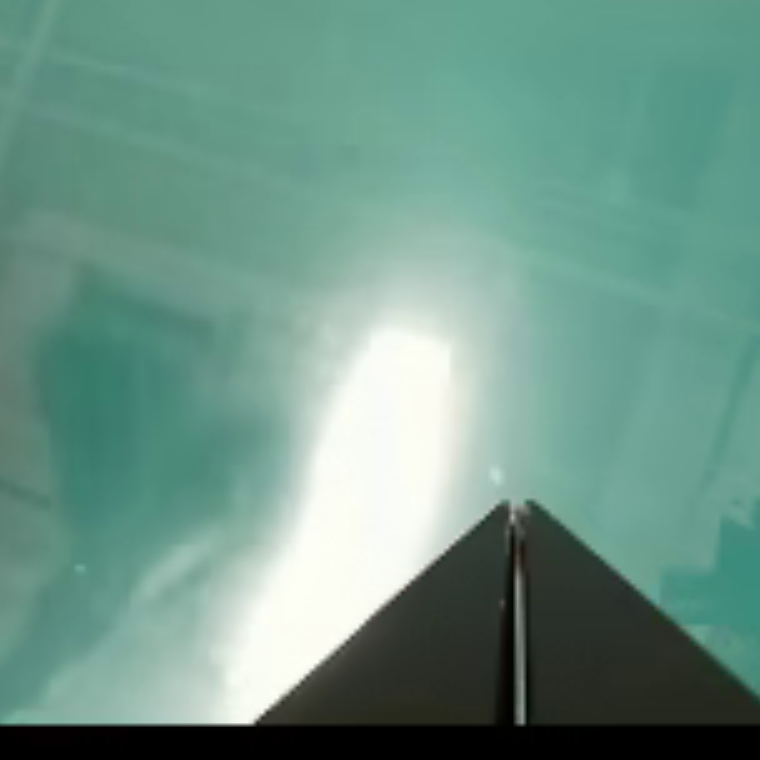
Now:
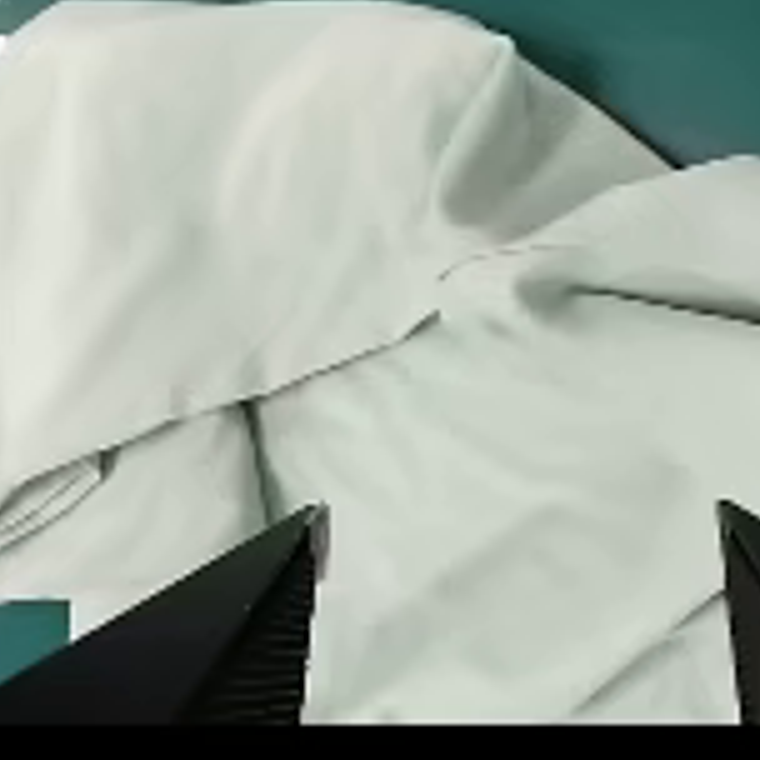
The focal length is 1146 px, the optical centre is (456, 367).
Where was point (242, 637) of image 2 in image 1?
on the gripper
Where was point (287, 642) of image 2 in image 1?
on the gripper
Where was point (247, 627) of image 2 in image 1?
on the gripper
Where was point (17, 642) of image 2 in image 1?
out of view
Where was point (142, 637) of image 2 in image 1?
on the gripper
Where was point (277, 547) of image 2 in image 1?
on the gripper
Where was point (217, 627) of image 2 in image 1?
on the gripper
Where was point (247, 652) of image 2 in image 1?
on the gripper
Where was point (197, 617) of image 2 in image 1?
on the gripper
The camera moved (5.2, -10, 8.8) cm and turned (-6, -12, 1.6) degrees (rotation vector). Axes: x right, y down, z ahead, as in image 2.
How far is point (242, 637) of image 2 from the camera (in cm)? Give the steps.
Same point in image 1: it moves with the camera, so can't triangulate
Depth ≈ 13.0 cm
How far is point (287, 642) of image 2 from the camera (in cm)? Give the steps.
Same point in image 1: it moves with the camera, so can't triangulate
Depth ≈ 14.9 cm
